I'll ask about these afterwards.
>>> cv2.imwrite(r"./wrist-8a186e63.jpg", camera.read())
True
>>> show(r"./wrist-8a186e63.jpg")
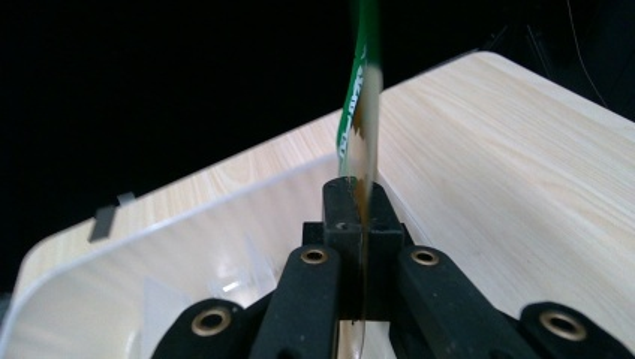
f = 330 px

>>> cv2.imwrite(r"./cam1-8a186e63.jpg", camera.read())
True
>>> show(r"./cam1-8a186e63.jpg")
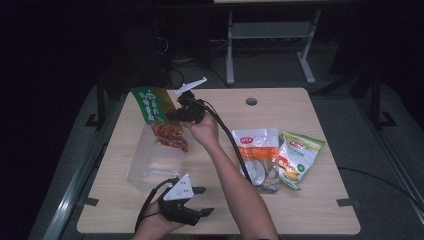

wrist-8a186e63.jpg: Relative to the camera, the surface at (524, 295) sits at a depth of 22.6 centimeters.
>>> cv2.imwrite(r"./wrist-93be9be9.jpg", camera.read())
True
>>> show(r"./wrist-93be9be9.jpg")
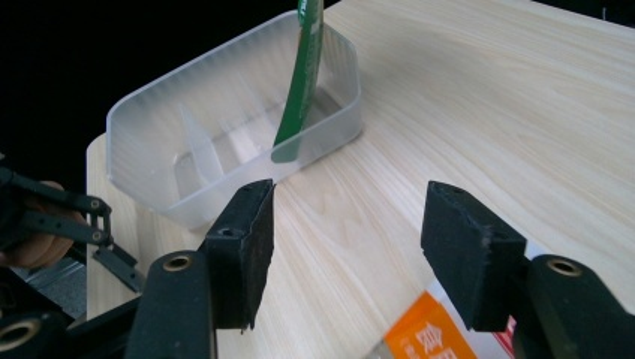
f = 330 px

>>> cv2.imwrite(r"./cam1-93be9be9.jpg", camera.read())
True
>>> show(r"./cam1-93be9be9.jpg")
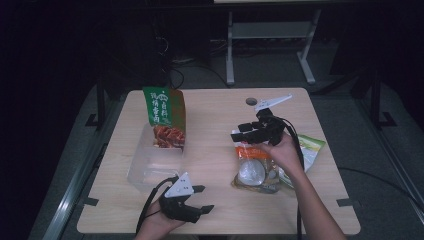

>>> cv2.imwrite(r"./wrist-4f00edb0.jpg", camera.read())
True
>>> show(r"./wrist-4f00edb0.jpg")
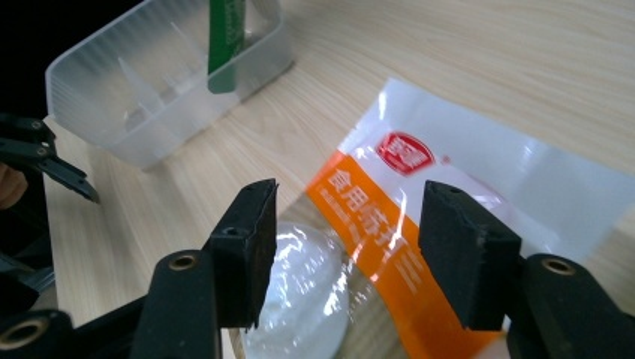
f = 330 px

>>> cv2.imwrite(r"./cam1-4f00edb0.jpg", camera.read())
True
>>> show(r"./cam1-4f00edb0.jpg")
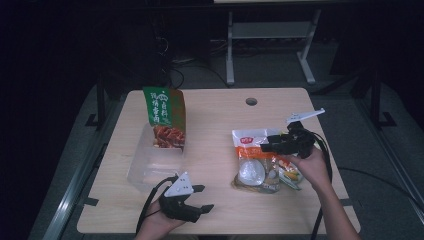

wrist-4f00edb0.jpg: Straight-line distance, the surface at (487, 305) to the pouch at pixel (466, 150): 10.2 centimeters.
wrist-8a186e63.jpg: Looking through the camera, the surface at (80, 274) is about 21.1 centimeters away.
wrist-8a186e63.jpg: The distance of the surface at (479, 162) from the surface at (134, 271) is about 30.6 centimeters.
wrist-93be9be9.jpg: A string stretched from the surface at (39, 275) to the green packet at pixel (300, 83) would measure 148.3 centimeters.
